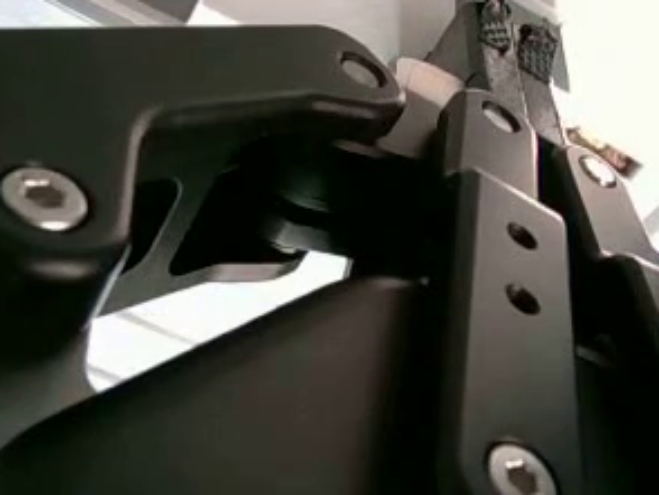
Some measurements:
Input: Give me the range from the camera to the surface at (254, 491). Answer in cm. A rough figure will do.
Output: 7 cm
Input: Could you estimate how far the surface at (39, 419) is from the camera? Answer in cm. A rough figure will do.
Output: 8 cm
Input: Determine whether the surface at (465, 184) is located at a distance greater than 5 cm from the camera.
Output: yep
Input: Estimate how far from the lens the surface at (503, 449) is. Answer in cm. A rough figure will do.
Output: 7 cm
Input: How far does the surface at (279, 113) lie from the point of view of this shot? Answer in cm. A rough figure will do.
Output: 11 cm
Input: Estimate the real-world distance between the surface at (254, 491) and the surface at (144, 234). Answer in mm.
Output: 45 mm
